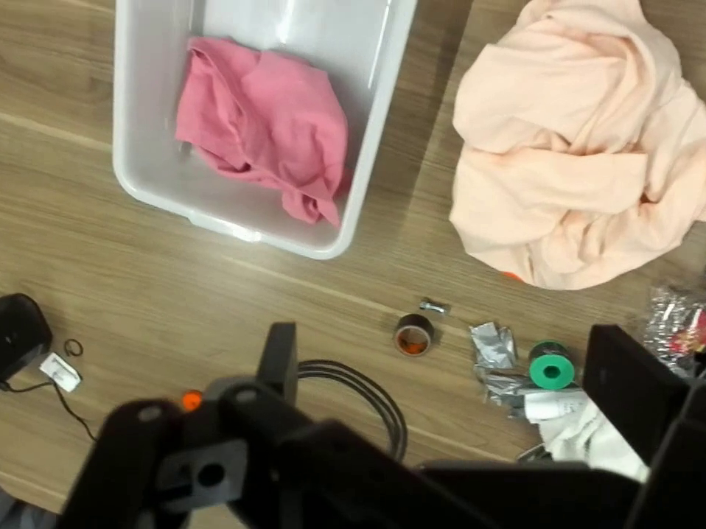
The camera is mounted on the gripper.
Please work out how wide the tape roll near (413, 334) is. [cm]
5.3 centimeters
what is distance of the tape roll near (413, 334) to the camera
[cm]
68.2 centimeters
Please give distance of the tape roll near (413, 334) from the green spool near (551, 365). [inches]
6.5 inches
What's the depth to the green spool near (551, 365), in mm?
642 millimeters
